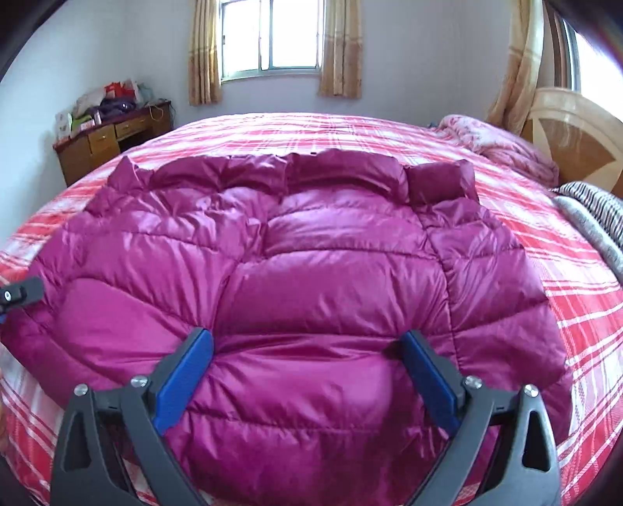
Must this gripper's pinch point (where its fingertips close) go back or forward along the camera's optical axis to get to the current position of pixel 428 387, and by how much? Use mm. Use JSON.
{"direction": "back", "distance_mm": 52}

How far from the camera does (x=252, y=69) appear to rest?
1565 mm

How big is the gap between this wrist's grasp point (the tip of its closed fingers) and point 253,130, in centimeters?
64.4

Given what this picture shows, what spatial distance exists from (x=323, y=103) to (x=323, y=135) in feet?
5.07

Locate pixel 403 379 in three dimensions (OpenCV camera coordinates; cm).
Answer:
(4.8, 5.6, 10.1)

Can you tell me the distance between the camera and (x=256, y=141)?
0.49m

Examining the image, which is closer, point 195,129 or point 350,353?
point 350,353

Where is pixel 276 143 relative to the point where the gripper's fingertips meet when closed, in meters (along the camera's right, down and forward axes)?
(-0.065, -0.301, 0.340)

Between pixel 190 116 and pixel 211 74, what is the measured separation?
1.558 ft

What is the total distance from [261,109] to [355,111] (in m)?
0.86

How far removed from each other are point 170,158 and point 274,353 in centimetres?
53.4

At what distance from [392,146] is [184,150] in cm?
50.4

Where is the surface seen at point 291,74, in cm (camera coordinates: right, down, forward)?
(-11.8, -162.7, 155.8)

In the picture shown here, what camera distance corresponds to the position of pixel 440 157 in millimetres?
471

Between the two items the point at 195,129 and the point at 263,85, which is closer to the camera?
the point at 195,129

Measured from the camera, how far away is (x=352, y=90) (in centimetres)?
152.0

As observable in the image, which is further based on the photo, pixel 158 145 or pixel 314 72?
pixel 314 72

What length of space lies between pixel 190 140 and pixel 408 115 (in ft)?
5.48

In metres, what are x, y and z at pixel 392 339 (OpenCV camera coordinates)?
(0.046, 0.039, 0.117)

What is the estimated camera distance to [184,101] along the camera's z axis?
5.166ft

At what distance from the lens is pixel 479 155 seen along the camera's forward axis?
0.64 meters

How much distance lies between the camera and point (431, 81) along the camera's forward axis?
1223 millimetres

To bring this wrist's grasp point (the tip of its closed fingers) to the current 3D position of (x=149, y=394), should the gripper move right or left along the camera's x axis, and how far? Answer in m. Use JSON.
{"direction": "left", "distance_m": 0.054}

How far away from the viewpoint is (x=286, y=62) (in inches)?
61.39

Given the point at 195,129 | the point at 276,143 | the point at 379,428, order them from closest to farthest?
the point at 379,428, the point at 276,143, the point at 195,129

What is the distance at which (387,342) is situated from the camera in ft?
0.38

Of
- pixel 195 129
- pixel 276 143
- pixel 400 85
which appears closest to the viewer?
pixel 276 143
